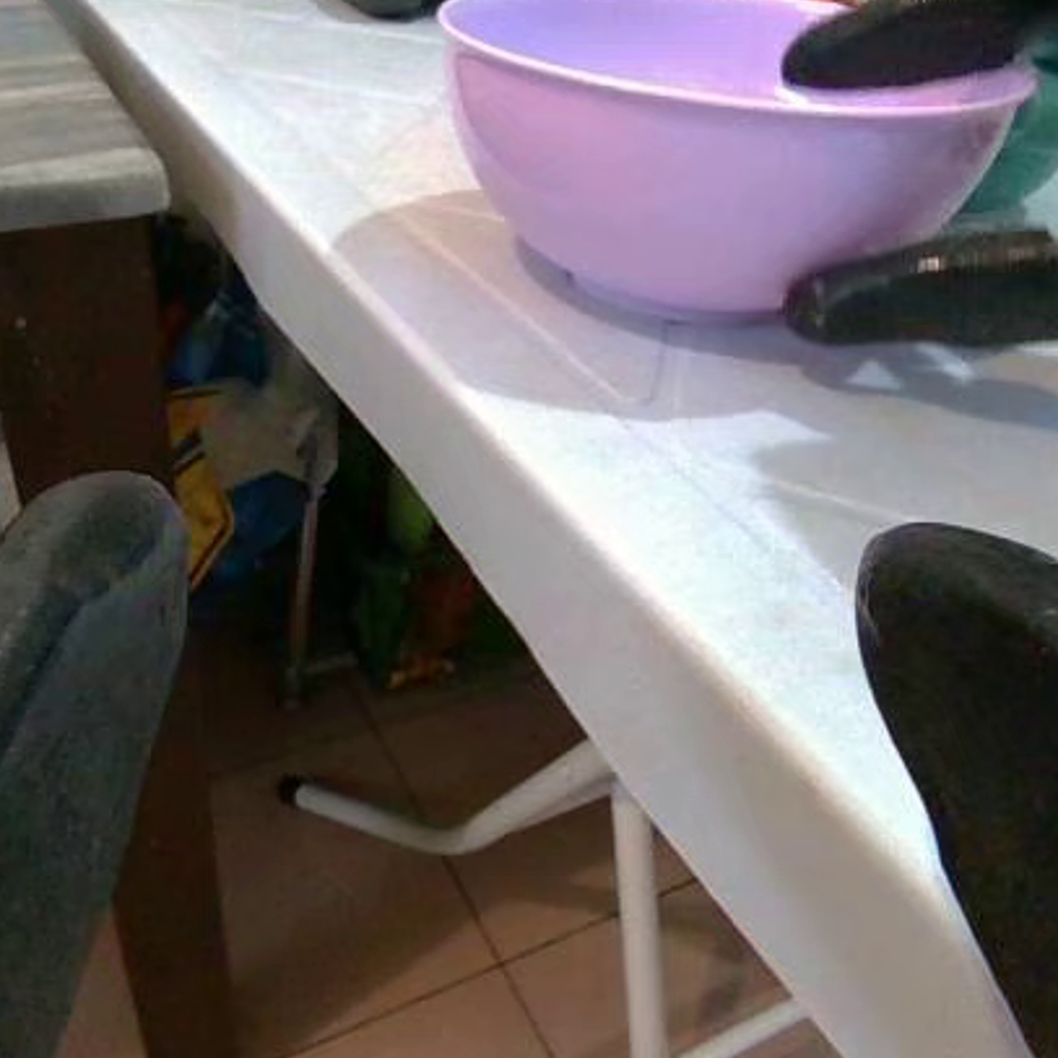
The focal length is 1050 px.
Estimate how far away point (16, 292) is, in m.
0.354
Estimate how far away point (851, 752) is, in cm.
15.0
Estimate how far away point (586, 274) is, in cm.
26.8
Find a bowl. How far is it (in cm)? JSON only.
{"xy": [640, 141], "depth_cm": 21.7}
